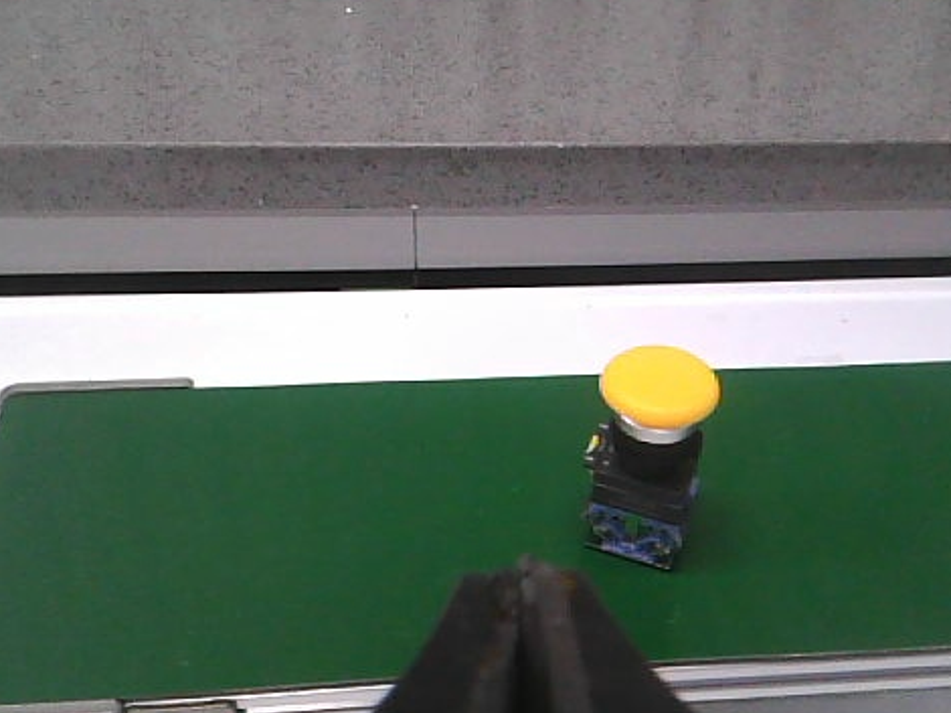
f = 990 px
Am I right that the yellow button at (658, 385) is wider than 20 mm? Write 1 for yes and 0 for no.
1

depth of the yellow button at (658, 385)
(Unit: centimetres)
31.8 cm

